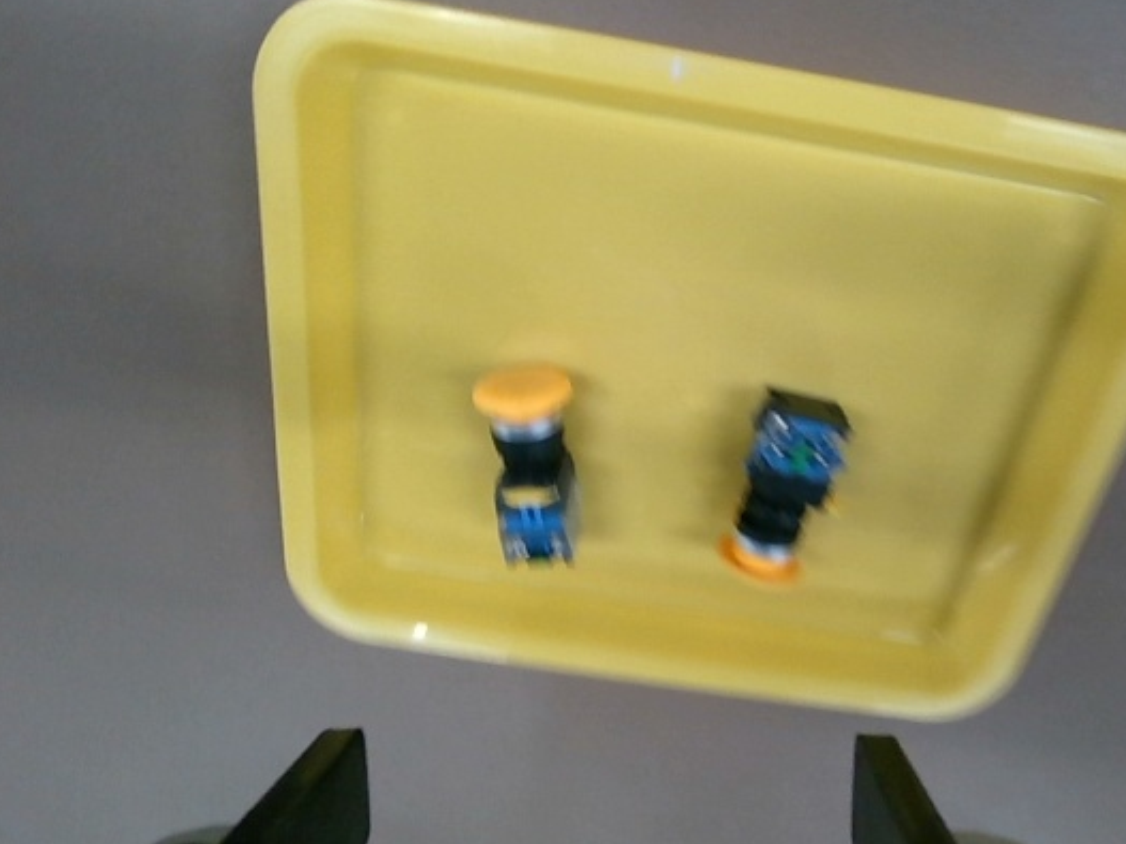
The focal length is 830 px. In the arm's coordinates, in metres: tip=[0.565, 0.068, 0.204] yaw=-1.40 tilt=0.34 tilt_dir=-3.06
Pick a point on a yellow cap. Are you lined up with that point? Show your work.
Yellow cap: at (520, 396)
Going straight down, the gripper lands at: (657, 381)
Offset right in the picture ≈ -0.053 m
Offset up in the picture ≈ 0.004 m
Picture right, in the arm's axes = (cos(yaw), sin(yaw)) = (cos(-1.40), sin(-1.40)) = (0.170, -0.985)
Picture up, in the arm's axes = (-sin(yaw), cos(yaw)) = (0.985, 0.170)
Move = offset right × picture right + offset up × picture up = -0.053 × (0.170, -0.985) + 0.004 × (0.985, 0.170) = (-0.005, 0.053) m
Goal = tip + move = (0.565, 0.068) + (-0.005, 0.053) = (0.560, 0.121) m
Distance to move = √((-0.005)² + 0.053²) = 0.053 m
Lined up (within 0.02 m)? 0.053 ≥ 0.02, so no
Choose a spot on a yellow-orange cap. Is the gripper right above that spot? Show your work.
Yellow-orange cap: at (776, 569)
Going straight down, the gripper lands at: (657, 381)
Offset right in the picture ≈ 0.051 m
Offset up in the picture ≈ -0.075 m
Picture right, in the arm's axes = (cos(yaw), sin(yaw)) = (cos(-1.40), sin(-1.40)) = (0.170, -0.985)
Picture up, in the arm's axes = (-sin(yaw), cos(yaw)) = (0.985, 0.170)
Move = offset right × picture right + offset up × picture up = 0.051 × (0.170, -0.985) + (-0.075) × (0.985, 0.170) = (-0.065, -0.063) m
Goal = tip + move = (0.565, 0.068) + (-0.065, -0.063) = (0.500, 0.005) m
Distance to move = √((-0.065)² + (-0.063)²) = 0.091 m
Lined up (within 0.02 m)? 0.091 ≥ 0.02, so no
